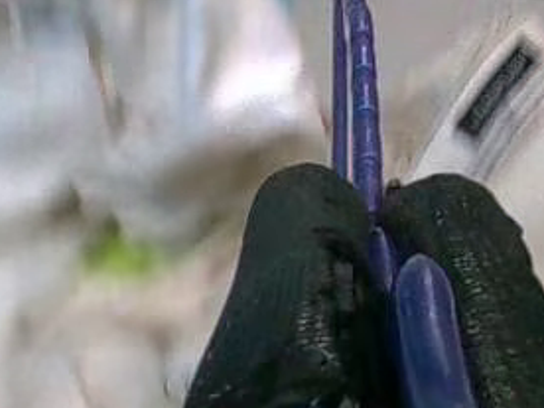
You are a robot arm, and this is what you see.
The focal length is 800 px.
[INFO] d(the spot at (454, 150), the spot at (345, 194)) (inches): 8.4
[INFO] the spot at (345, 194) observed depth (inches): 3.4
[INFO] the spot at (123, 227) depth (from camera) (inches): 12.2
